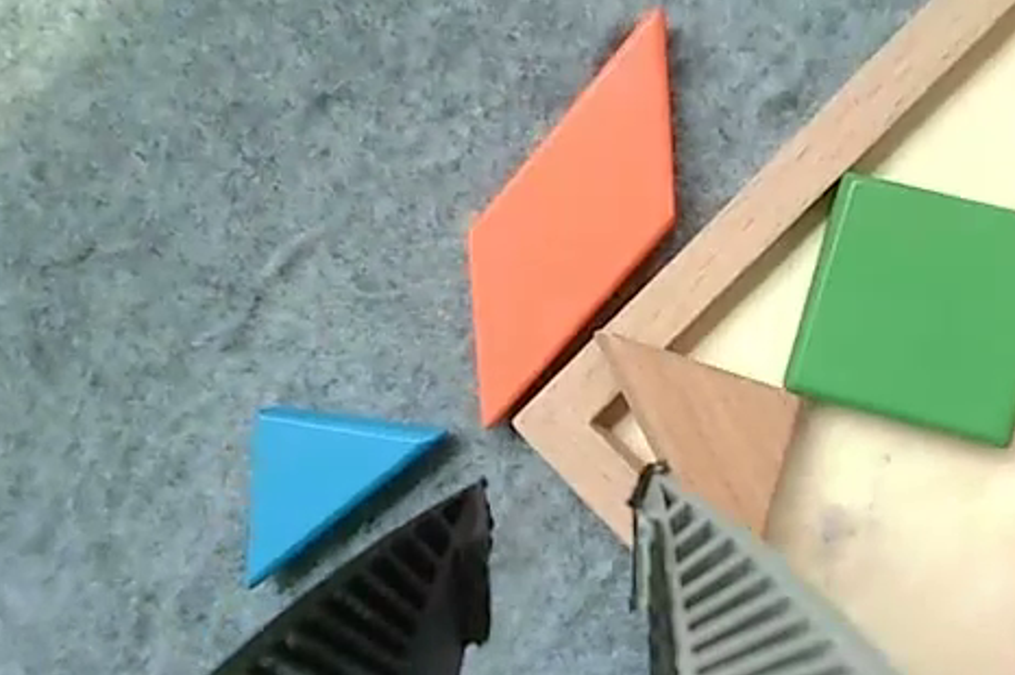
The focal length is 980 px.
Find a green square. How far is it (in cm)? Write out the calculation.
Location: (937, 288)
Endpoints: (902, 418), (959, 199)
Size in pixels = √((959 - 902)² + (418 - 199)²) = 226 px
Physical size ≈ 3.5 cm
Depth = focal length · physical size / size in pixels = 980 · 3.5 / 226 = 15.2 cm
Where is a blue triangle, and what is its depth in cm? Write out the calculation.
Location: (316, 467)
Endpoints: (265, 407), (350, 513)
Size in pixels = √((350 - 265)² + (513 - 407)²) = 136 px
Physical size ≈ 2.5 cm
Depth = focal length · physical size / size in pixels = 980 · 2.5 / 136 = 18.0 cm
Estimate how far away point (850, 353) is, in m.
0.156
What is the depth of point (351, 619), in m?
0.103
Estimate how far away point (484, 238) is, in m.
0.168
